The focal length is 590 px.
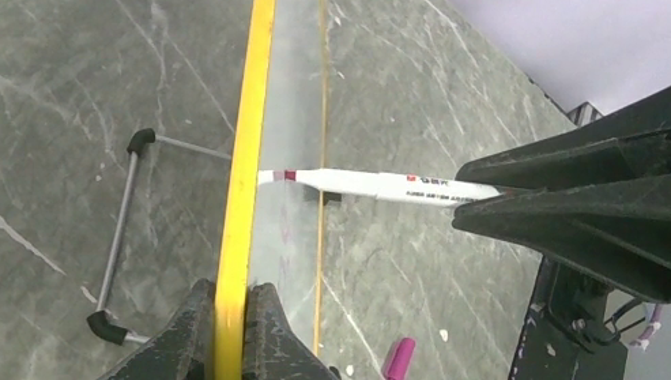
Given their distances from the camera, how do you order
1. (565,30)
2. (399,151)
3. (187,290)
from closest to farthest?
(187,290) → (399,151) → (565,30)

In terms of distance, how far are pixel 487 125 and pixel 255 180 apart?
0.592m

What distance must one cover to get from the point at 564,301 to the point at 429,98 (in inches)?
9.73

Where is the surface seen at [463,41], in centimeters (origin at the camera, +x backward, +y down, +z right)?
(-75.3, -18.0, 15.3)

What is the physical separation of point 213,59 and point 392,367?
0.958 ft

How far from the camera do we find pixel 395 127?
1.957 feet

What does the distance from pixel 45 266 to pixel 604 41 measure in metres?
0.731

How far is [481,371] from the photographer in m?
0.506

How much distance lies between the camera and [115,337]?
0.336 meters

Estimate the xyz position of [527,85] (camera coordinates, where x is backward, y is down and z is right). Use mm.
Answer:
(-790, -132, 240)

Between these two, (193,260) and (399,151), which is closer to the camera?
(193,260)

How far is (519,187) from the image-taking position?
0.217 m

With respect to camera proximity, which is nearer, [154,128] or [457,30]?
[154,128]

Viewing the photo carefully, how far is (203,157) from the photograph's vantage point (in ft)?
1.452

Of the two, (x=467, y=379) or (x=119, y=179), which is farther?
(x=467, y=379)

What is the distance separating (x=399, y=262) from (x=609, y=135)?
325 mm

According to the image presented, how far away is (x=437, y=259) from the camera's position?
539 millimetres

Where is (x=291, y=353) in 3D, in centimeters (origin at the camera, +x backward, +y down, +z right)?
(-9.5, 2.7, -0.7)

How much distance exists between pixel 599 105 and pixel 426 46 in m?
0.303

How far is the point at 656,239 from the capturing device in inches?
7.82

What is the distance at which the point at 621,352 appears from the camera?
0.622 metres

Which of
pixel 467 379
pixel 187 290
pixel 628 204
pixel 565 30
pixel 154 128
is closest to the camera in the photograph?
pixel 628 204

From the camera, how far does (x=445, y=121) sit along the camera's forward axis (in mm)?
649
